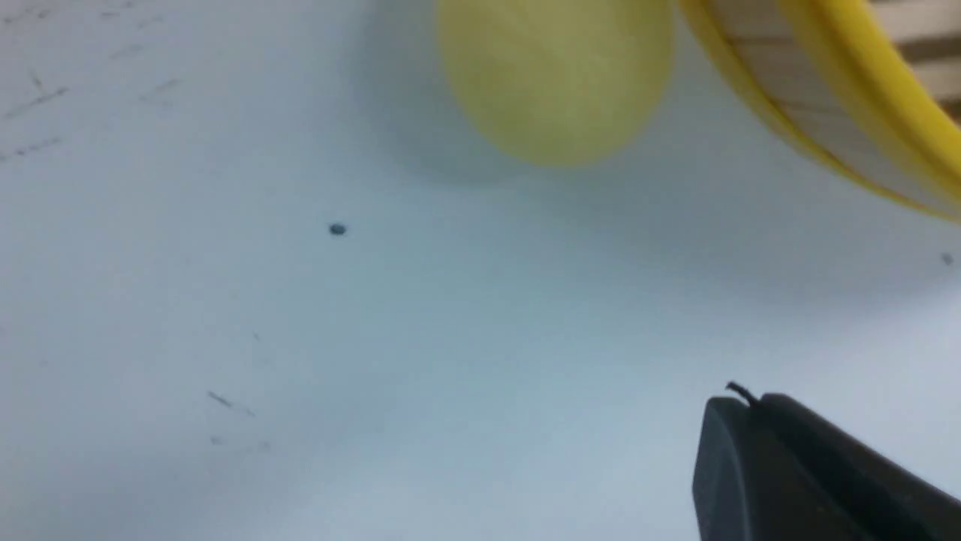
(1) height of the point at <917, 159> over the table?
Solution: around 5.8 cm
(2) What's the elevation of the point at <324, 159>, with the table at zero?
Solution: around 0.0 cm
